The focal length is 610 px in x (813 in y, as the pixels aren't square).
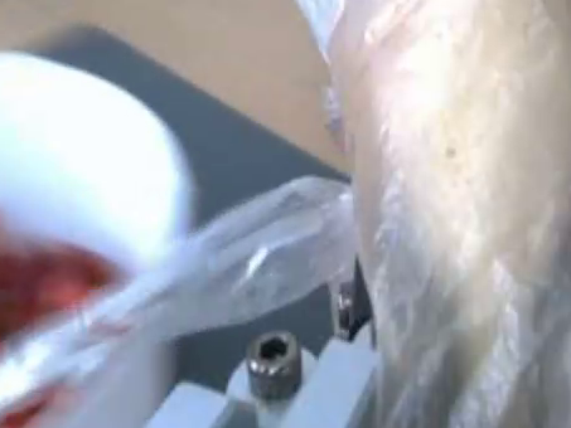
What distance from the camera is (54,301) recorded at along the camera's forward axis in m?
0.32

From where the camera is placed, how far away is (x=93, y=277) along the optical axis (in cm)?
31.0

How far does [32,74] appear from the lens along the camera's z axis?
12.62 inches

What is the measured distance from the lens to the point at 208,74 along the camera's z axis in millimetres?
514

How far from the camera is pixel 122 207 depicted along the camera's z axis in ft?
0.96

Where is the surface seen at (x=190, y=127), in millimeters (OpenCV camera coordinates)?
(-64, -47, 458)

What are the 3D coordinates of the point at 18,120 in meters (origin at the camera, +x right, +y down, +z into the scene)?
(-0.125, -0.034, 0.324)

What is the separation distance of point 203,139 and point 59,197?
138 millimetres

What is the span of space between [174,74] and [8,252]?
8.01 inches

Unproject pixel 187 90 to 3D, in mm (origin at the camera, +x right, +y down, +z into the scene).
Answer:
(-73, -72, 495)

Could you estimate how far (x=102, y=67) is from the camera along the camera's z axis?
0.52 meters

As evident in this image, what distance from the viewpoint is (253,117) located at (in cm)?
47.0

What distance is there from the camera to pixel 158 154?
0.28 meters

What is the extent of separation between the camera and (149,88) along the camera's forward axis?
0.50 meters
